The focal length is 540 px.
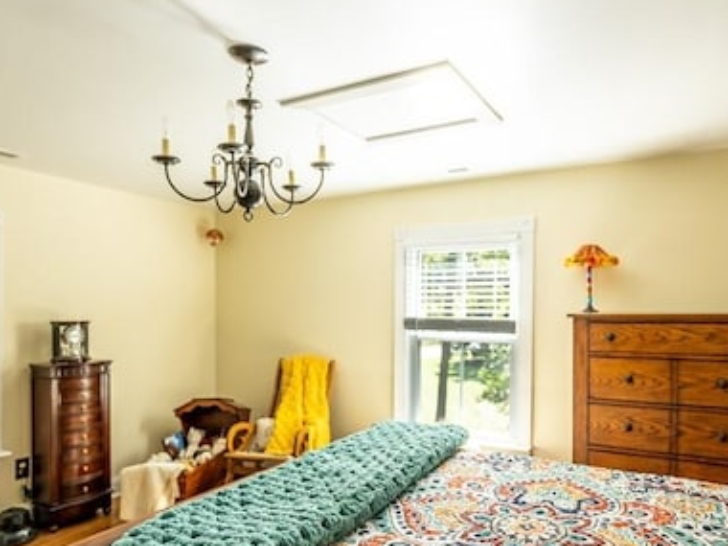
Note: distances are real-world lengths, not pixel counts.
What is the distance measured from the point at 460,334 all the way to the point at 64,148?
108 inches

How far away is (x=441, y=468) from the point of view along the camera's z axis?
7.38ft

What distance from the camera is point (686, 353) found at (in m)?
2.59

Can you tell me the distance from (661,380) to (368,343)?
214 cm

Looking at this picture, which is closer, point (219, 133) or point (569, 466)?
point (569, 466)

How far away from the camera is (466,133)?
114 inches

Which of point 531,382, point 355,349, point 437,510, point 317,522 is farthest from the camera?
point 355,349

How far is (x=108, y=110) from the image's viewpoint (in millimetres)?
2695

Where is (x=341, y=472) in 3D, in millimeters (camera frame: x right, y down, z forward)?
(-77, 715, 1877)

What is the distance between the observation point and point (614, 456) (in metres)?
2.70

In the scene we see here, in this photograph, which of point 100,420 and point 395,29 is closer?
point 395,29

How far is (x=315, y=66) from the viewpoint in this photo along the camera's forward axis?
2180mm

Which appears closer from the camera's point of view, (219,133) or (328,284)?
(219,133)

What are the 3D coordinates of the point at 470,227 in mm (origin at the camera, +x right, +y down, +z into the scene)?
(753, -310, 3821)

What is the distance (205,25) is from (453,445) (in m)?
1.93

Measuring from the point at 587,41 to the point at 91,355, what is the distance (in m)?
3.73

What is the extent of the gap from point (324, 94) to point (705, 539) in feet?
7.07

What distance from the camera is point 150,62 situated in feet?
7.23

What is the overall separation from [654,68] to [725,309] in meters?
1.63

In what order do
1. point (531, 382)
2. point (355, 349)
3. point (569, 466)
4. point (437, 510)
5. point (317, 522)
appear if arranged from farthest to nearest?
point (355, 349)
point (531, 382)
point (569, 466)
point (437, 510)
point (317, 522)

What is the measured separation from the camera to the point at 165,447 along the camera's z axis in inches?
160

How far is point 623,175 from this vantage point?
336 centimetres

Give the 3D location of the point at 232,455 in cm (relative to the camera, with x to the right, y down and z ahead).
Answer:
(-91, 127, 369)
